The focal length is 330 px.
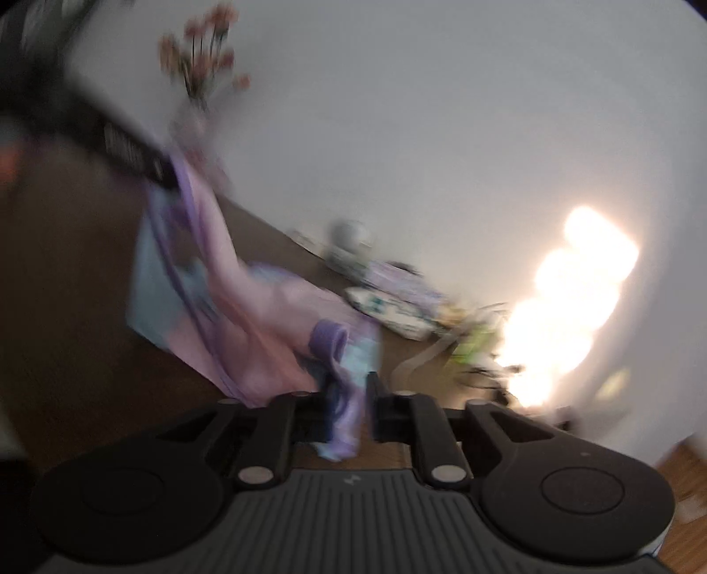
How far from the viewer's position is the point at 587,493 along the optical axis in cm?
4.2

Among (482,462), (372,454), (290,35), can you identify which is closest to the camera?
(482,462)

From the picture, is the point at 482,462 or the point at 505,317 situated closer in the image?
the point at 482,462

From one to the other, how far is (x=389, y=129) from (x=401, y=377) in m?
0.68

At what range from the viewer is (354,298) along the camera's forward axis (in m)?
0.58

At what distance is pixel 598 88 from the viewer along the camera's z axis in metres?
0.59

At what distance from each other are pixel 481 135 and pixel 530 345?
0.56 meters

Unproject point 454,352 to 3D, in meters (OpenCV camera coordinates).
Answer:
(0.203, 0.109, 0.658)

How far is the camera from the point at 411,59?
744 millimetres

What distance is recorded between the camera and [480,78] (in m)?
0.70

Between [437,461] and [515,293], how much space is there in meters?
0.80

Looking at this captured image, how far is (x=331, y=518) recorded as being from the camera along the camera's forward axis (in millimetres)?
46

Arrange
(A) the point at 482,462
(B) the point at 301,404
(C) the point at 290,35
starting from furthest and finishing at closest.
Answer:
(C) the point at 290,35 → (B) the point at 301,404 → (A) the point at 482,462

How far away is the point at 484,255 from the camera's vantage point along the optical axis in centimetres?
77.4

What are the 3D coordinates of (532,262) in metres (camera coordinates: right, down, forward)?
(0.441, -0.095, 0.740)

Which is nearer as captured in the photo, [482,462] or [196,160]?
[482,462]

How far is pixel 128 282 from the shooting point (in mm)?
261

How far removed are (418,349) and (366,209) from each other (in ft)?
1.45

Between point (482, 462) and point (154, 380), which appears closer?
point (482, 462)

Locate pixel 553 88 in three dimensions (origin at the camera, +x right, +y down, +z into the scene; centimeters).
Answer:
(53.9, -58.0, 64.3)

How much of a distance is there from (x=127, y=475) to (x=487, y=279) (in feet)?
2.71

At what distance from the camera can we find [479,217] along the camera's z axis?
2.509ft

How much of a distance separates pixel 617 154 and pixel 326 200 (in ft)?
2.74
